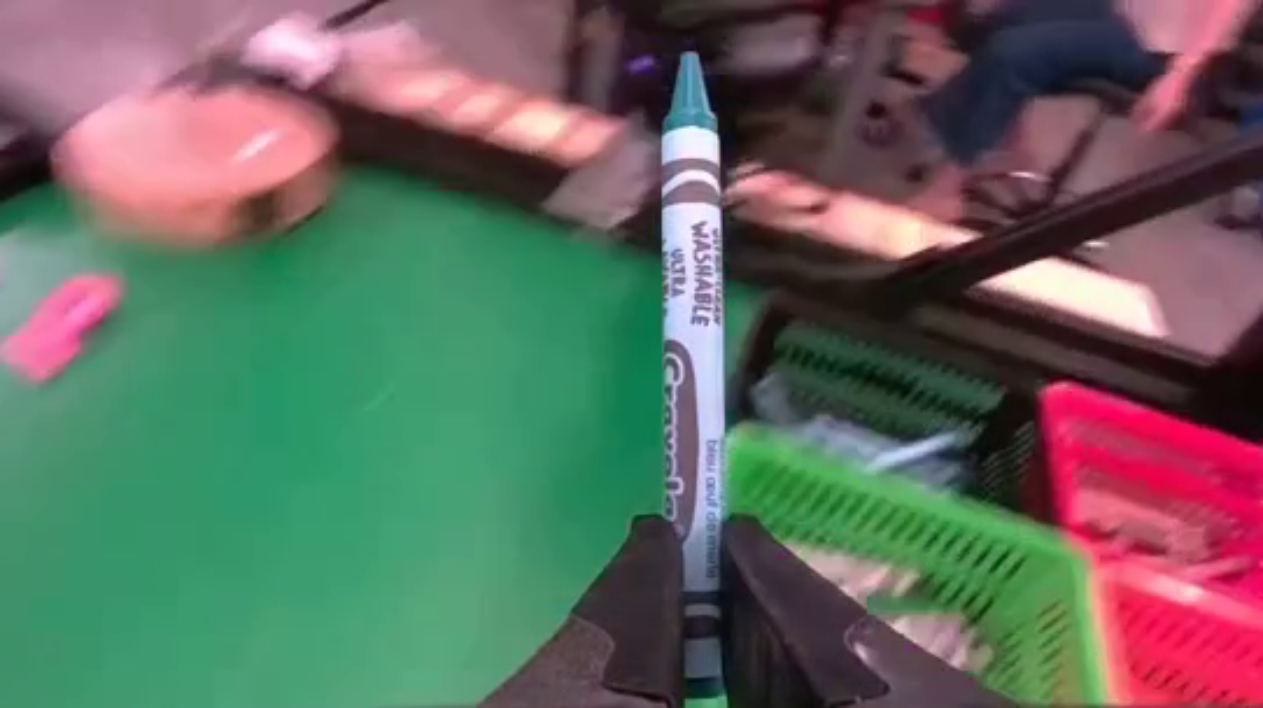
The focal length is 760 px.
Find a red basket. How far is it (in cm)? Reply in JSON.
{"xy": [1170, 492], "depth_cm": 38.8}
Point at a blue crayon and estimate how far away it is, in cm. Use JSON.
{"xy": [688, 131], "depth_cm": 11.2}
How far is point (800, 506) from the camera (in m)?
0.325
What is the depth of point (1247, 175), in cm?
37.2
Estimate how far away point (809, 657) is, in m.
0.066
